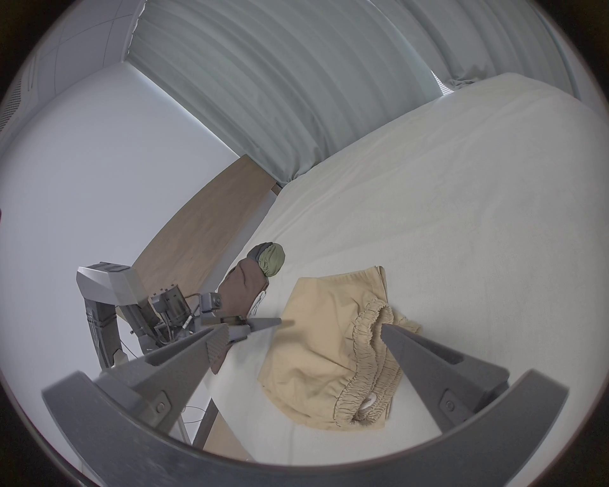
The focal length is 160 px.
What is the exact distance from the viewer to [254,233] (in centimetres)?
106.2

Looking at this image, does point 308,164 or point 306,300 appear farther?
point 308,164

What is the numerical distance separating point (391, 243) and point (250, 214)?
1.120 metres

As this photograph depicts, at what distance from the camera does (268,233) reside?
86.1 centimetres

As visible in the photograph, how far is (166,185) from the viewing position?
2.921 feet

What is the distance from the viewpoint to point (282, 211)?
0.943m

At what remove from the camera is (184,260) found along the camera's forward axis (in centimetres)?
83.4

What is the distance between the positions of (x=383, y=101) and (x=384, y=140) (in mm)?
414

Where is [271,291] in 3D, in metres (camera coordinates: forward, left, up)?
(0.497, 0.103, -0.149)

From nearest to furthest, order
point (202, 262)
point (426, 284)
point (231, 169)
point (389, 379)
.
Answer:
point (389, 379)
point (426, 284)
point (202, 262)
point (231, 169)

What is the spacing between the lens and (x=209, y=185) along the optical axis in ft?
3.457

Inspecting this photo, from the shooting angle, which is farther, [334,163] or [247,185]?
[247,185]

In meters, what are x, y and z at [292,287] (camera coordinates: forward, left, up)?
(0.431, 0.030, -0.116)

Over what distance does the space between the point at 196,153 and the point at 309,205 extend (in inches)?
43.57

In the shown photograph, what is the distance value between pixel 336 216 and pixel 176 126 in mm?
1557

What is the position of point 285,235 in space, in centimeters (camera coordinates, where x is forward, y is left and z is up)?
(68.5, 7.6, 3.8)

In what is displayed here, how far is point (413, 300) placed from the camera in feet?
0.665

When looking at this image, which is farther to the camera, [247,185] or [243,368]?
[247,185]

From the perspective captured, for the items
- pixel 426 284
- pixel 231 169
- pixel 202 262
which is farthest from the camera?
pixel 231 169

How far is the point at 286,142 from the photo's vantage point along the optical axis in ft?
3.815

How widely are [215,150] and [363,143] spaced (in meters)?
1.193

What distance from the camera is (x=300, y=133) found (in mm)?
1063

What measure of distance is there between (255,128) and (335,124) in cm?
63.7
